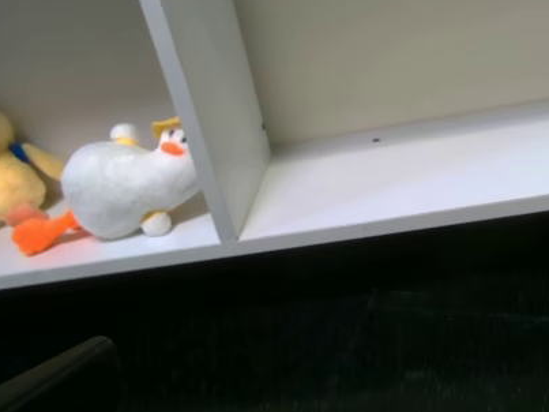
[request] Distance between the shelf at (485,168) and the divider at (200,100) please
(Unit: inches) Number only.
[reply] 8.6
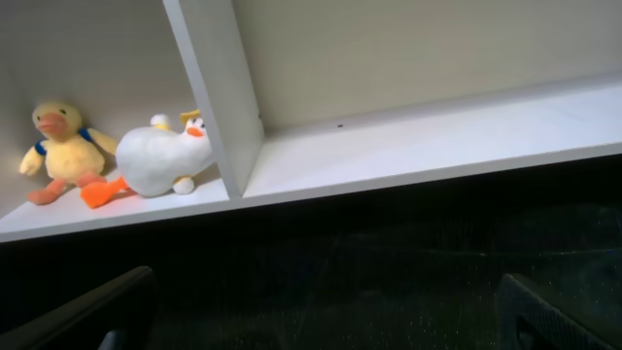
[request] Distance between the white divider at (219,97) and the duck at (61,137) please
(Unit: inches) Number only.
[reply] 10.5
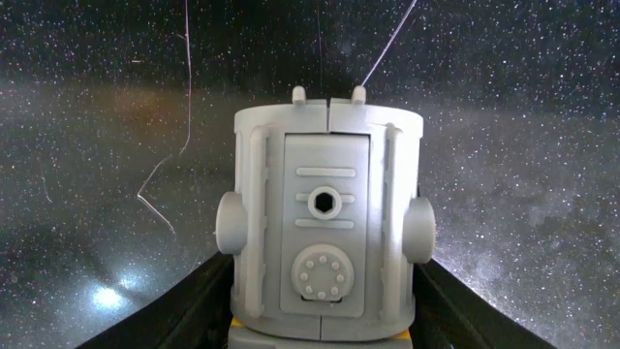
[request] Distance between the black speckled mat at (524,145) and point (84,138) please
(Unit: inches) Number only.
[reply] 7.4
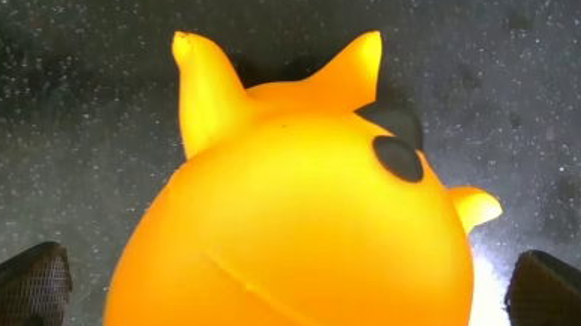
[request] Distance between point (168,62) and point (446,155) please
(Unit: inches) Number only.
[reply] 4.5
